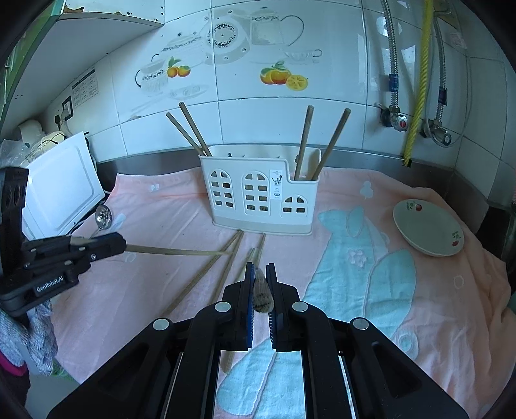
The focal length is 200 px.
Q: Suppose a half-photo thumbnail must exclude the part of the small white dish near [427, 226]. Which half, right or left, should it show?
A: Left.
Q: Which side of centre, right or left, is the only one the part of the small white dish near [427, 226] is absent from?
A: Left.
